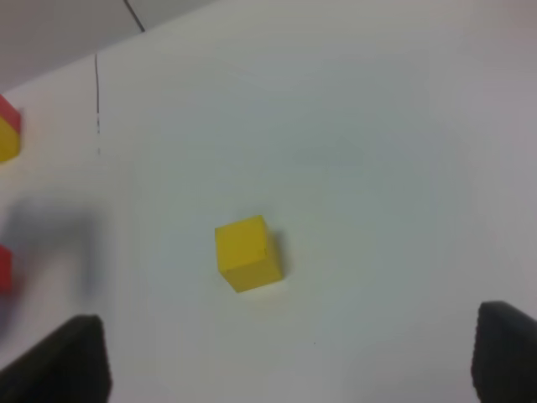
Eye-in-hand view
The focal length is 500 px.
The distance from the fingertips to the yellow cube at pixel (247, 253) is 26.9 centimeters.
